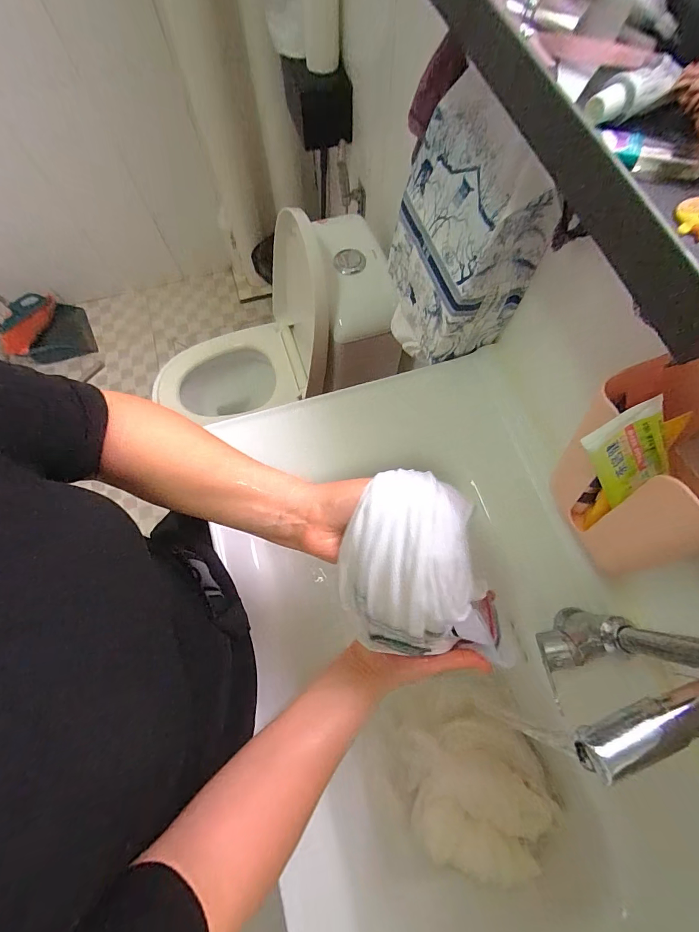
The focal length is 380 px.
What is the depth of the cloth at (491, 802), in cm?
46.0
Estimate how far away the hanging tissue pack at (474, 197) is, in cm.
52.2
